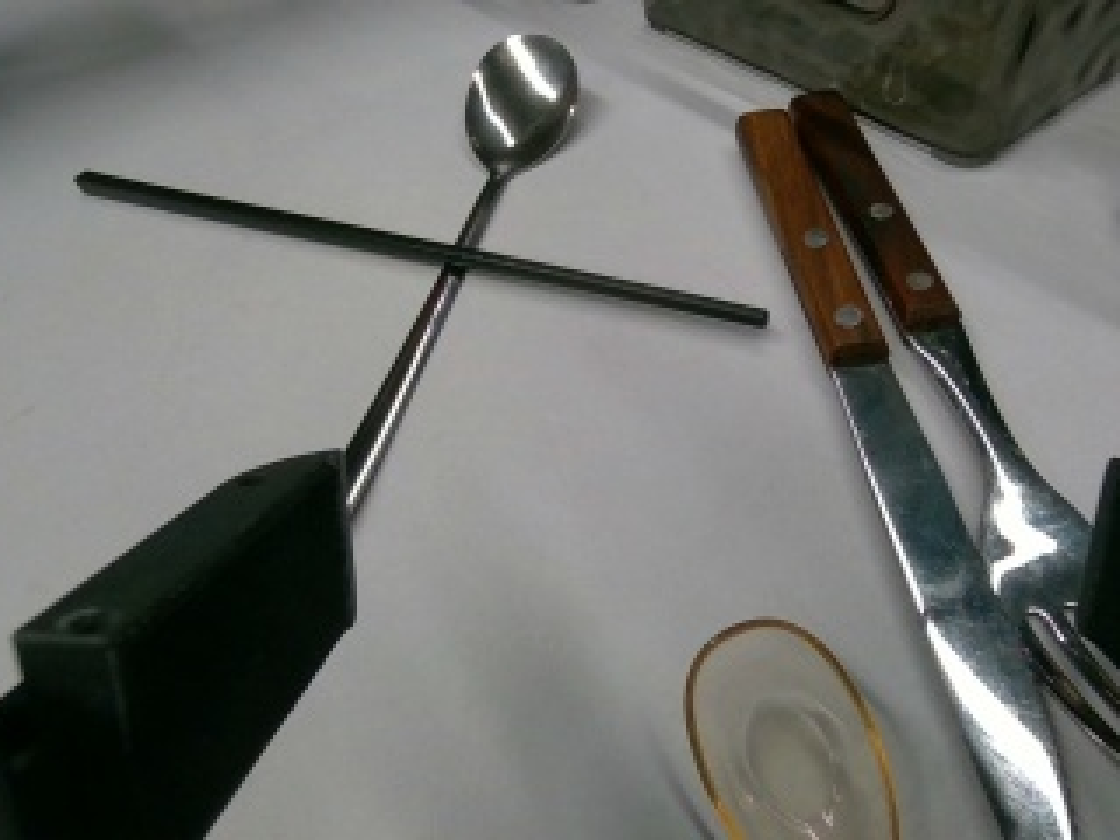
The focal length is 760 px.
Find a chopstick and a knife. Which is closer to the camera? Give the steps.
Chopstick: at (169, 201), depth ≈ 24.1 cm
Knife: at (967, 628), depth ≈ 12.6 cm
Comparison: 12.6 < 24.1
Answer: knife
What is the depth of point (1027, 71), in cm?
19.3
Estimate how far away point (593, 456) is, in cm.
16.0
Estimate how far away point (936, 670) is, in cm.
12.4
